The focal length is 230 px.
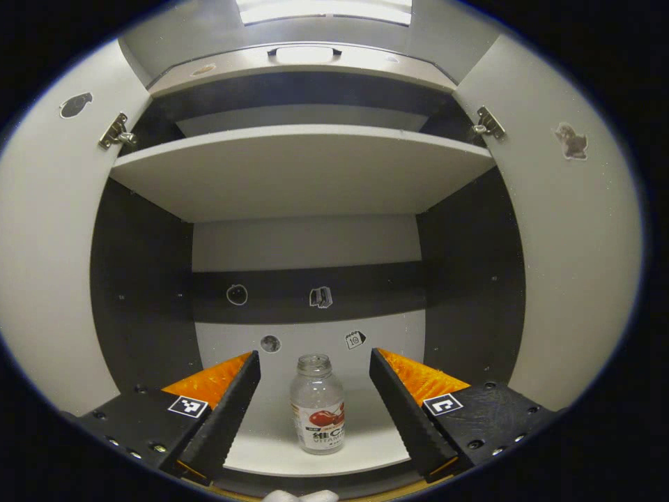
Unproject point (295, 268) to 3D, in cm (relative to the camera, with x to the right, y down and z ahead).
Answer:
(-7.2, 3.6, 41.1)

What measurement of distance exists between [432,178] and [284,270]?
308 mm

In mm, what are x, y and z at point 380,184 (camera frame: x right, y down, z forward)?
(69, -113, 320)

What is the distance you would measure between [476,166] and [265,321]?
0.452m

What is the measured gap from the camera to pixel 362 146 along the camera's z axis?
21.8cm

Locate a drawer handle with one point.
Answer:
(303, 53)

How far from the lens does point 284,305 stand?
398 mm

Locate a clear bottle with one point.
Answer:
(319, 406)

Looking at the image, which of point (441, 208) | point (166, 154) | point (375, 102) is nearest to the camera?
point (166, 154)

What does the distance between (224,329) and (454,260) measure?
44.0 centimetres

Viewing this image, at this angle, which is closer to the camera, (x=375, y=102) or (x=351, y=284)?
(x=375, y=102)

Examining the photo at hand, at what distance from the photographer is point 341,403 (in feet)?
0.608

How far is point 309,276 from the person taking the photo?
0.413 m

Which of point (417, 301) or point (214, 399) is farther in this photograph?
point (417, 301)

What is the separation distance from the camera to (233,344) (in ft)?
1.216

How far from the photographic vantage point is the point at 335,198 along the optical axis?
36.1 cm

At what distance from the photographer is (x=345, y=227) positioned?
0.439 meters

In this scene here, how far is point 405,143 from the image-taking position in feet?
0.691

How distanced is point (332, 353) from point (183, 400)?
37.6cm
